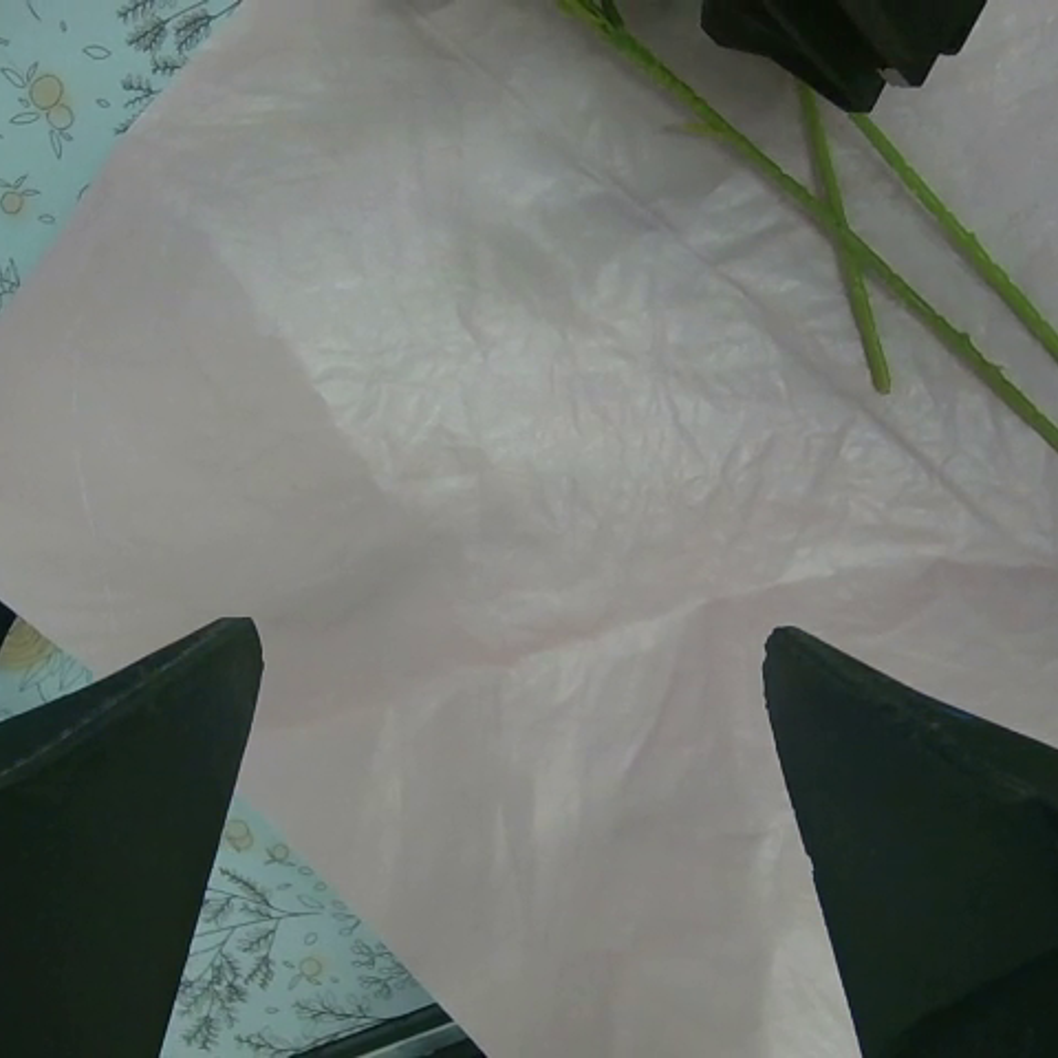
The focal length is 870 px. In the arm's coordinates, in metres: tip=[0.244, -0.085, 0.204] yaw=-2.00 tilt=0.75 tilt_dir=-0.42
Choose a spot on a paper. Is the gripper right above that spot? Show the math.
Paper: pixel (490, 441)
Going straight down, the gripper lands at: (520, 525)
Gap right in the picture ≈ -0.012 m
Gap up in the picture ≈ 0.031 m
Picture right, in the arm's axes = (cos(yaw), sin(yaw)) = (cos(-2.00), sin(-2.00)) = (-0.416, -0.909)
Picture up, in the arm's axes = (-sin(yaw), cos(yaw)) = (0.909, -0.416)
Move = gap right × picture right + gap up × picture up = -0.012 × (-0.416, -0.909) + 0.031 × (0.909, -0.416) = (0.033, -0.002) m
Target = tip + move = (0.244, -0.085) + (0.033, -0.002) = (0.277, -0.087) m
Distance to move = √(0.033² + (-0.002)²) = 0.033 m
Lined up (within 0.02 m)? 0.033 ≥ 0.02, so no
